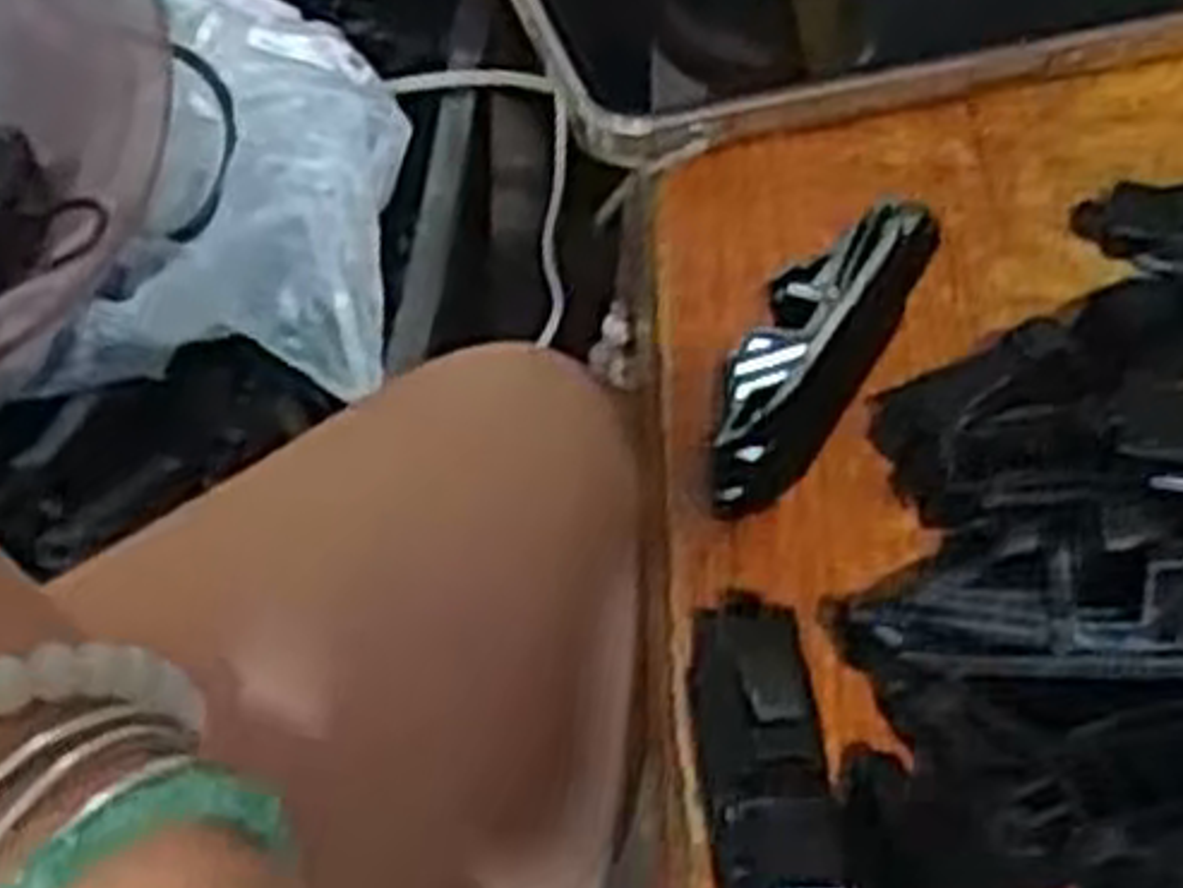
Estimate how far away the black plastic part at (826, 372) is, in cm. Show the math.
Opposite edges: (917, 202), (718, 518)
Real span ~ 6.7 cm
Span in pixels = sqrt((917 - 718)**2 + (518 - 202)**2) = 373 px
Focal length ~ 1860 px
Depth = focal length * real span / span in pixels = 1860 * 6.7 / 373 = 33.4 cm
